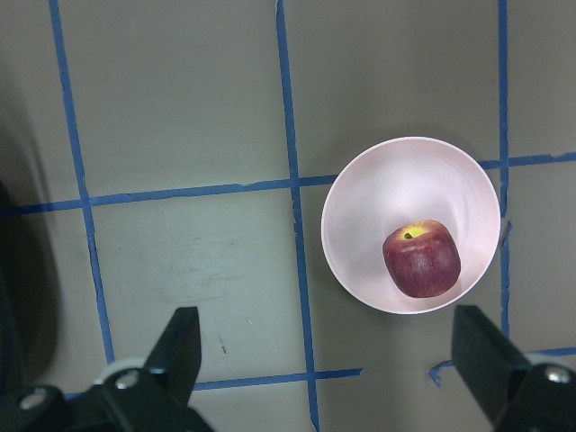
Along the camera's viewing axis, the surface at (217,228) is 48.3cm out.
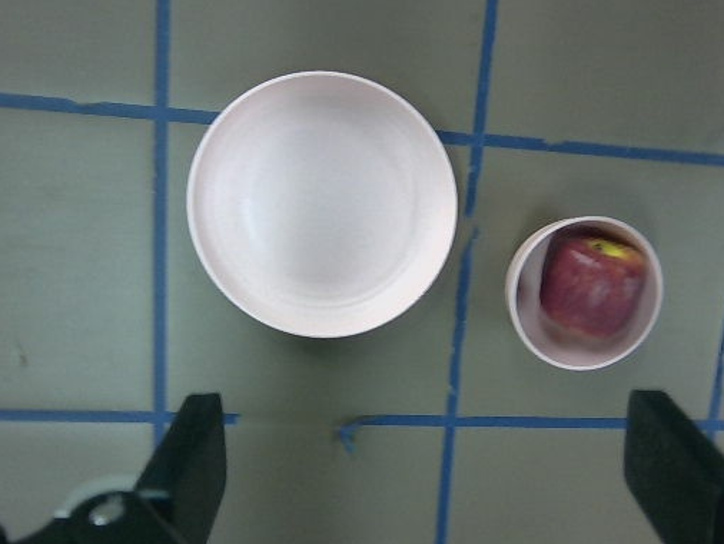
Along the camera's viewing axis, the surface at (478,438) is 57.9cm out.
